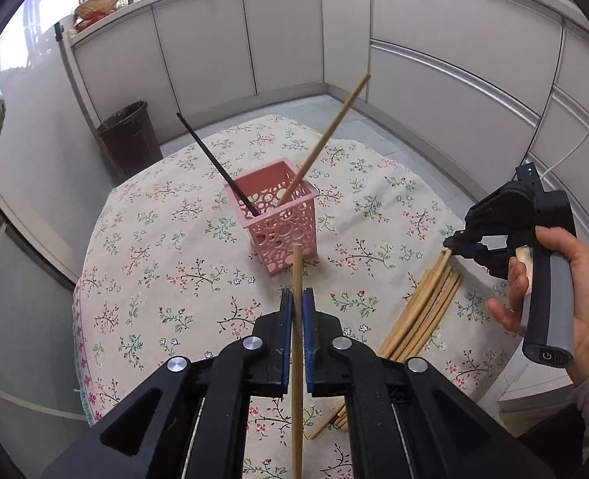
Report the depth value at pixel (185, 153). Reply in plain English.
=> Pixel (185, 153) sits about 18.1 in away.
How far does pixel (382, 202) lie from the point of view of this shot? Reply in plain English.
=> Its depth is about 13.6 in.
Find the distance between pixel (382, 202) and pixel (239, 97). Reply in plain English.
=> Around 42.6 in, point to point.
